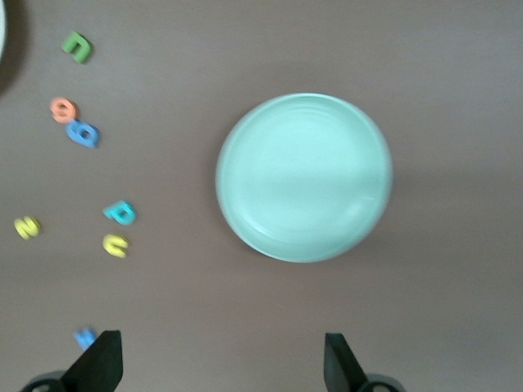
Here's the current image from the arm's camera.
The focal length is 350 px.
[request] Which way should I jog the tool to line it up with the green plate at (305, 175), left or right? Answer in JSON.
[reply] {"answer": "right"}
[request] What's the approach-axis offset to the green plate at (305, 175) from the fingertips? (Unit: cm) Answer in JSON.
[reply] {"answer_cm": 26.3}
